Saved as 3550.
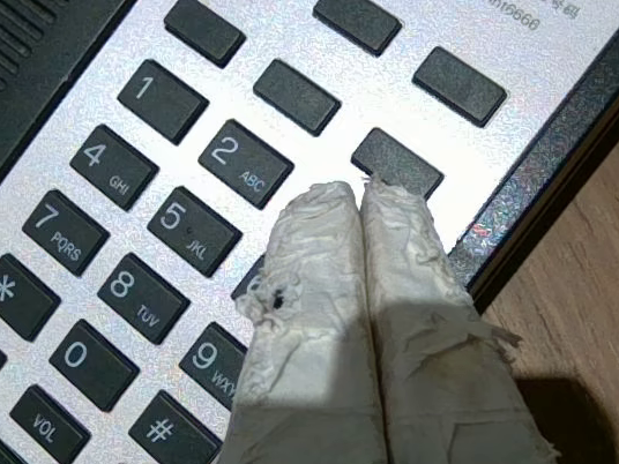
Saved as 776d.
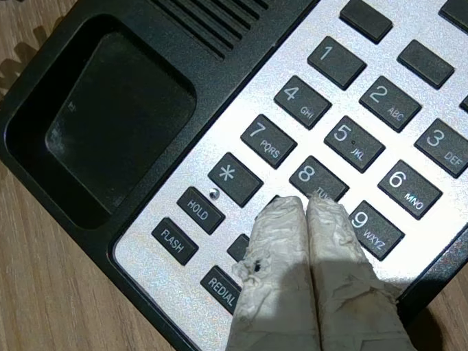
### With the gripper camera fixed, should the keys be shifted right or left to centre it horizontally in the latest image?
Left

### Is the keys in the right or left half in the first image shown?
Left

